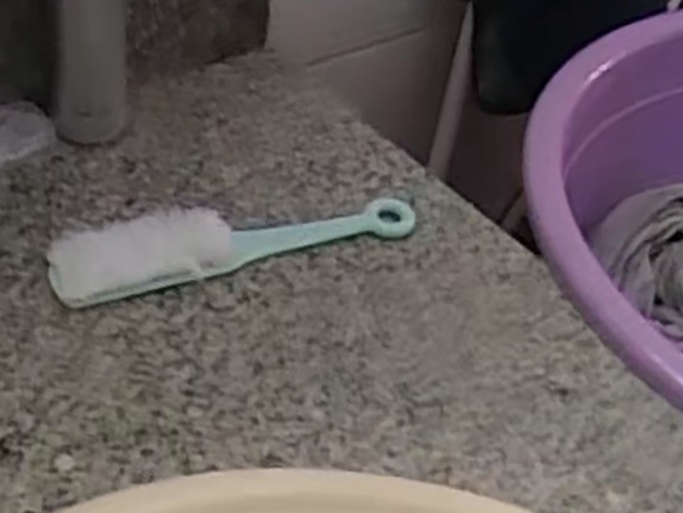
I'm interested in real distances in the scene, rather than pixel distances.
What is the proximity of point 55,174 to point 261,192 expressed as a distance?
12.2 centimetres

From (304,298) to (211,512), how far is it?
0.15 m

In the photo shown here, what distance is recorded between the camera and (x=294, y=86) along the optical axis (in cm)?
69.4

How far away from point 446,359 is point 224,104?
9.37 inches

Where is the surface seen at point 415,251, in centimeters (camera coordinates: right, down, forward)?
(4.1, -0.3, 58.6)

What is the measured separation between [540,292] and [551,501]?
0.446 feet

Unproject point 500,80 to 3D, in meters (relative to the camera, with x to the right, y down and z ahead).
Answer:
(0.130, -0.145, 0.870)

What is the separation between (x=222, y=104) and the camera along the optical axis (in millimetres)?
665

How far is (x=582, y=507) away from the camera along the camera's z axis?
18.88 inches

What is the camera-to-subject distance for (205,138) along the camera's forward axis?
25.21 inches

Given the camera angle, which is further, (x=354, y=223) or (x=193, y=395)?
(x=354, y=223)

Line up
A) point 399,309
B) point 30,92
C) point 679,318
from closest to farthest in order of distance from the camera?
point 399,309 → point 30,92 → point 679,318

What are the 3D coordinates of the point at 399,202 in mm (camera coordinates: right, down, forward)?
(33, -32, 613)

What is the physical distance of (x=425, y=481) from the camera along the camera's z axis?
0.47 m

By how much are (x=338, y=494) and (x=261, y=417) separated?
59mm

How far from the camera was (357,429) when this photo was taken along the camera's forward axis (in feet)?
1.61

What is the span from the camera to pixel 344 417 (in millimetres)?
495

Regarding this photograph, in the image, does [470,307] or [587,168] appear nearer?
[470,307]

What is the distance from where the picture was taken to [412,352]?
0.53 metres

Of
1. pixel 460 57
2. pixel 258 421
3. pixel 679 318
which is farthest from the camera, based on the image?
pixel 460 57

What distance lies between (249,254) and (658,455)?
8.89 inches

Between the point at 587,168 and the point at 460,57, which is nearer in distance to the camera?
the point at 587,168

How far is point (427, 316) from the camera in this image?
1.819 ft
